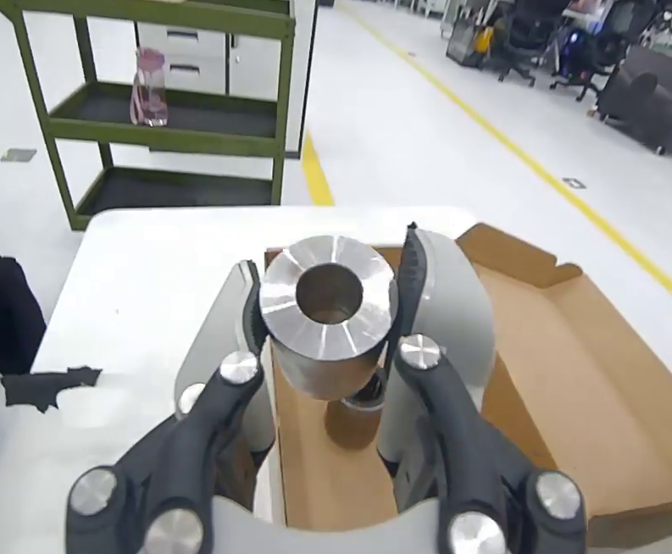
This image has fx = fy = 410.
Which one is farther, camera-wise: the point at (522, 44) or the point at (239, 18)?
The point at (522, 44)

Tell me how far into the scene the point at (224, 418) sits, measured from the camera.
0.08 m

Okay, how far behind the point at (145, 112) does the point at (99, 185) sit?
0.21 m

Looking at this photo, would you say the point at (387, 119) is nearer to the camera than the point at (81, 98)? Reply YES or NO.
NO

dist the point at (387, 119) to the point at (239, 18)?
1.79 m

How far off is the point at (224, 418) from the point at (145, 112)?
1.37 m

